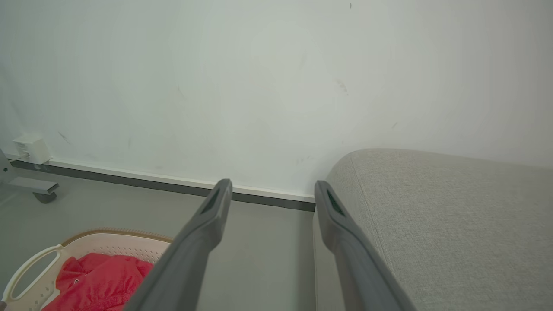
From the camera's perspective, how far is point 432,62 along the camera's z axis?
46.0 cm

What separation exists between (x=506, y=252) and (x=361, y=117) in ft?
1.341

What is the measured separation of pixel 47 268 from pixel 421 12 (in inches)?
35.27

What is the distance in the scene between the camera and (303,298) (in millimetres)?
508

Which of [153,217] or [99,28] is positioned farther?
[153,217]

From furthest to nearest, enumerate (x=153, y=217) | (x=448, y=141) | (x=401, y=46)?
(x=153, y=217), (x=448, y=141), (x=401, y=46)

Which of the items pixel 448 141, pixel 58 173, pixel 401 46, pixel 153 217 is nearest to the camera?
pixel 401 46

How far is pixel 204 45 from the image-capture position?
1.638 ft

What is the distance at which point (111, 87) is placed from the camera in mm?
582

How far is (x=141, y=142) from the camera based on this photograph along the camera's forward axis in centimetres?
67.3

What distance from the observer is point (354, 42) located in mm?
460

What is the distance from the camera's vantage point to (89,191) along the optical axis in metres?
0.730

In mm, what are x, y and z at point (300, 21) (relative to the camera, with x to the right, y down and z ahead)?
(55, -327, 451)

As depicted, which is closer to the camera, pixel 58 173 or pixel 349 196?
pixel 349 196

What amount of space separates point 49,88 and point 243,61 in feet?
2.033

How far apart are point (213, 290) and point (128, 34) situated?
2.178 feet

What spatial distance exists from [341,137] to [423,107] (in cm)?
21.1

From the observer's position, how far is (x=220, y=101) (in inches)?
22.46

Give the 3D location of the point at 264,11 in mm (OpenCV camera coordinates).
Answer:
(-25, -349, 449)

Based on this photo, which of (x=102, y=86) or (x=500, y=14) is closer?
(x=500, y=14)

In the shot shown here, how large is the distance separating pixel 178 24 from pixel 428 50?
0.571 meters

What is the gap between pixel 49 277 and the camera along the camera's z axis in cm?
37.2

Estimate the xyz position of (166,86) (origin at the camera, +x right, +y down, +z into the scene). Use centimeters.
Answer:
(-29.7, -23.2, 56.3)
